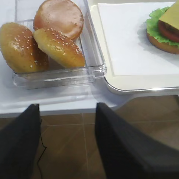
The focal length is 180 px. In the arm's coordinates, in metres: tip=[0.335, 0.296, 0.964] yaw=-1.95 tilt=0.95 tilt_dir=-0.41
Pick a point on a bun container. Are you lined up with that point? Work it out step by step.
Bun container: pixel (57, 76)
Going straight down, the gripper lands at: (61, 160)
Gap right in the image: about -0.007 m
Gap up in the image: about 0.099 m
Image right, in the arm's axes = (cos(yaw), sin(yaw)) = (cos(-1.95), sin(-1.95)) = (-0.370, -0.929)
Image up, in the arm's axes = (-sin(yaw), cos(yaw)) = (0.929, -0.370)
Move = gap right * image right + gap up * image up = -0.007 * (-0.370, -0.929) + 0.099 * (0.929, -0.370) = (0.095, -0.030) m
New position = tip + move = (0.335, 0.296) + (0.095, -0.030) = (0.430, 0.266) m
Length of the move = sqrt(0.095^2 + (-0.030)^2) = 0.100 m
Lined up (within 0.02 m)? 0.100 >= 0.02, so no
